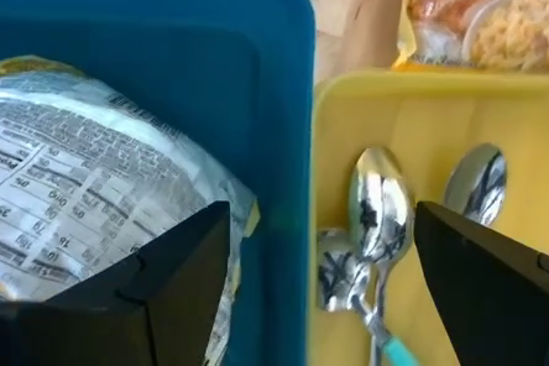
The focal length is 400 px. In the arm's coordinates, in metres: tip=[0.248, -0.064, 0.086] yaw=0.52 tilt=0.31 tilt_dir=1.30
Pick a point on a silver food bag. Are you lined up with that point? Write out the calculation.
Silver food bag: pixel (41, 199)
Where the gripper would land: (292, 182)
Gap right in the picture ≈ -0.075 m
Gap up in the picture ≈ 0.006 m (as if seen from straight overhead; perspective puts the point's pixel below the landing spot)
Picture right, in the arm's axes = (cos(yaw), sin(yaw)) = (cos(0.52), sin(0.52)) = (0.868, 0.497)
Picture up, in the arm's axes = (-sin(yaw), cos(yaw)) = (-0.497, 0.868)
Move = gap right × picture right + gap up × picture up = -0.075 × (0.868, 0.497) + 0.006 × (-0.497, 0.868) = (-0.068, -0.032) m
Target = tip + move = (0.248, -0.064) + (-0.068, -0.032) = (0.180, -0.096) m
Length of the move = √((-0.068)² + (-0.032)²) = 0.075 m
Lined up (within 0.02 m)? 0.075 ≥ 0.02, so no
